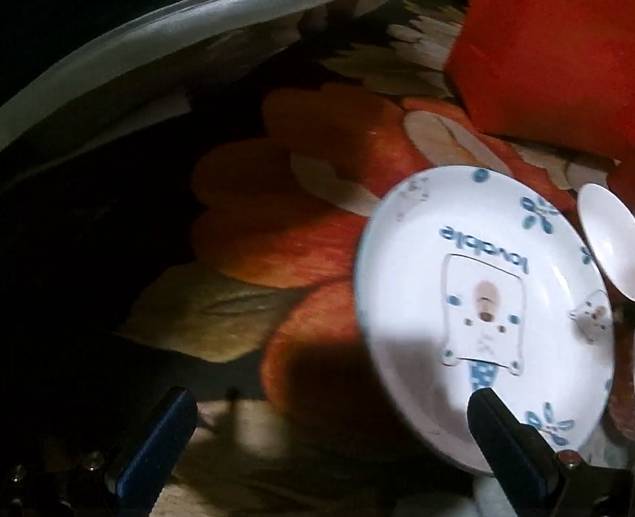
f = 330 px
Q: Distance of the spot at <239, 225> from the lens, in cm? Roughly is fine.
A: 19 centimetres
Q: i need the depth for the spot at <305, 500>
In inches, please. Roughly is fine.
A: 5 inches
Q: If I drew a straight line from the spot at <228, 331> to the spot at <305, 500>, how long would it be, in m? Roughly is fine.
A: 0.10 metres
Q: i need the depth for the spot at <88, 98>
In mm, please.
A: 175 millimetres
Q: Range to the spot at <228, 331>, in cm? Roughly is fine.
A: 16 centimetres
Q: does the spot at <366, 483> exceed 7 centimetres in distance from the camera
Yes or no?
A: Yes
